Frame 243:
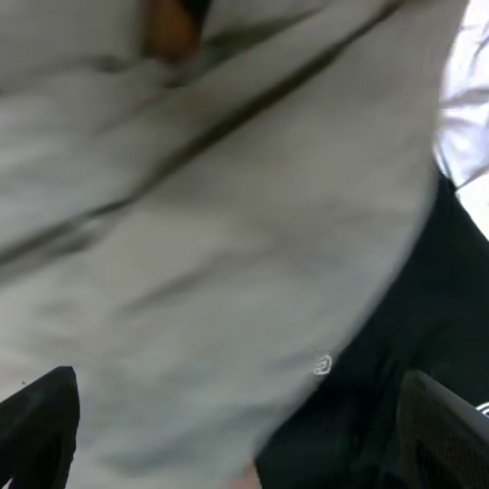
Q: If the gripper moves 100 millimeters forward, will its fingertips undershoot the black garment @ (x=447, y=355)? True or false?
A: True.
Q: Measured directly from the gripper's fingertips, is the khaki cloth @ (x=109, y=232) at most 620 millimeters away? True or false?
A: True.
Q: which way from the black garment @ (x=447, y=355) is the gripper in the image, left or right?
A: Left.
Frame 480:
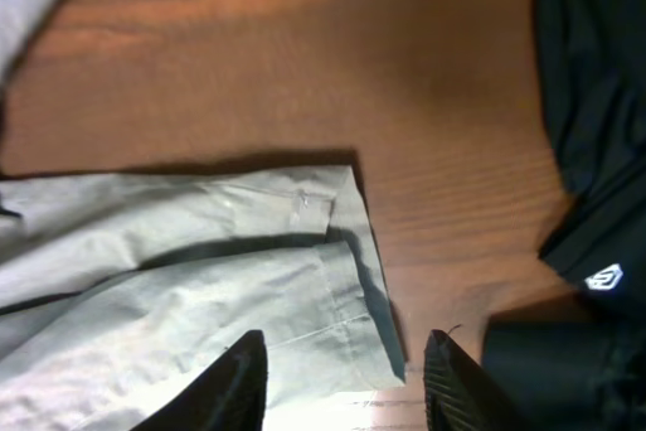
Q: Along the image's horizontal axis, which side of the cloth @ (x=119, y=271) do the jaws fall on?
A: Right.
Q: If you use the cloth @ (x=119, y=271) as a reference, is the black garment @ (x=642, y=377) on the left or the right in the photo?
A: Right.
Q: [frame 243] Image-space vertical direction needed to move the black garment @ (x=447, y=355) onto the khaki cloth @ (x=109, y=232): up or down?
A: Up.
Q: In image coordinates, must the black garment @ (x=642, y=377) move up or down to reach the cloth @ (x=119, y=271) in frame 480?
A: Up.
